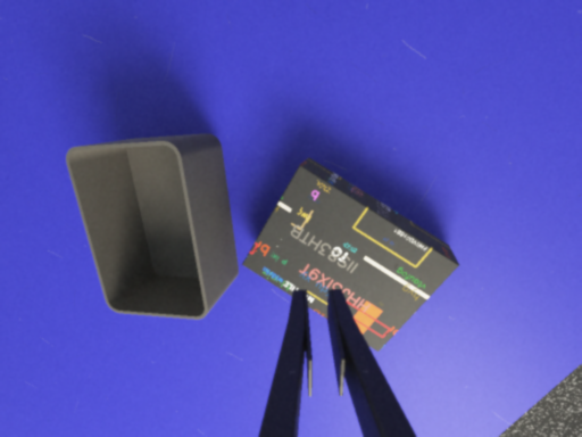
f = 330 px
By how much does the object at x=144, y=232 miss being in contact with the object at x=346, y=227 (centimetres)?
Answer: 2.2
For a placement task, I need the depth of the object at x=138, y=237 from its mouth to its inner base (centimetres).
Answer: 6.7
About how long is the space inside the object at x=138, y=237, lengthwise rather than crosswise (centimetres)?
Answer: 14.5
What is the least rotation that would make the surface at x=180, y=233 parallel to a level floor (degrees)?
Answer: 0
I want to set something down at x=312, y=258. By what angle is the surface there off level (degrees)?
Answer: 0
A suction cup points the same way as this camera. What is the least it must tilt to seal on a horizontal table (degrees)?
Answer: 23
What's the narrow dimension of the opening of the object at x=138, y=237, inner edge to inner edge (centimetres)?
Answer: 9.7
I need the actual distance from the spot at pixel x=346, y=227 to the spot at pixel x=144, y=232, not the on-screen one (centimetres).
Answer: 21.9
